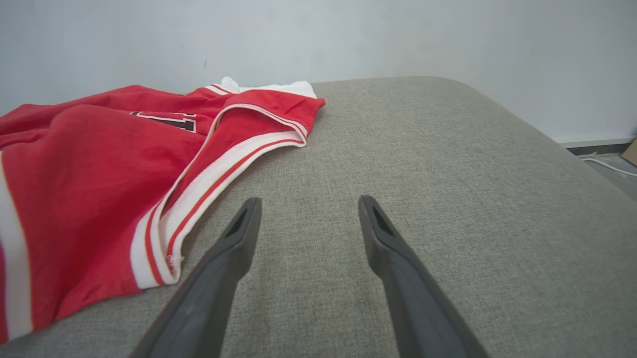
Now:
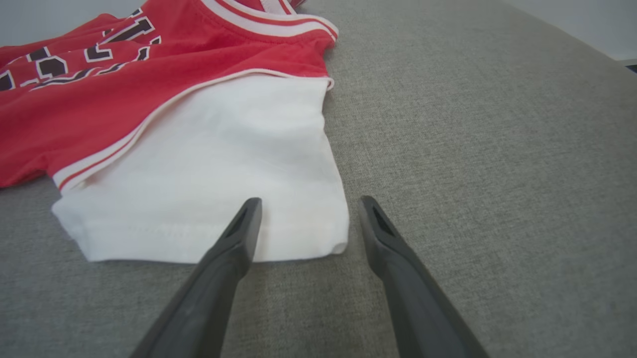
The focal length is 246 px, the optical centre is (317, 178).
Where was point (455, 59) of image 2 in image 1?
[459, 191]
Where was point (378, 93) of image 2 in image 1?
hidden
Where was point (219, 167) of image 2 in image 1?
hidden
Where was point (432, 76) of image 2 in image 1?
[438, 214]
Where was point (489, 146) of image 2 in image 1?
[498, 313]
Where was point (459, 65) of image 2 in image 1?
[464, 200]
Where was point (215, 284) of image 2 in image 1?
on the gripper
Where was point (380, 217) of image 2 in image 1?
on the gripper
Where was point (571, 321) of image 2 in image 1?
out of view
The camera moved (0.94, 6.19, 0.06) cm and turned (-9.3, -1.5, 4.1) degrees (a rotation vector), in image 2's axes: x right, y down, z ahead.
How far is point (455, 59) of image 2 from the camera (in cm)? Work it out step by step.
In image 1: (459, 191)
Lens distortion: small
Without the rotation = (459, 191) rotated by (9.3, 1.5, -4.1) degrees = (468, 140)
Parallax in y = 140 − 59 = 81 px
Pixels from centre = 140 − 178 = -38 px
Depth = (focal length × move down − pixels from centre × move ahead) / parallax = (246 × 6.19 − (-38) × 0.06) / 81 = (1522.74 − (-2.28)) / 81 = 1525.02 / 81 = 18.8 cm
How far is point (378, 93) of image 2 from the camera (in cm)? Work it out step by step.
In image 1: hidden, so can't triangulate
Depth by eye ≈ 16.1 cm
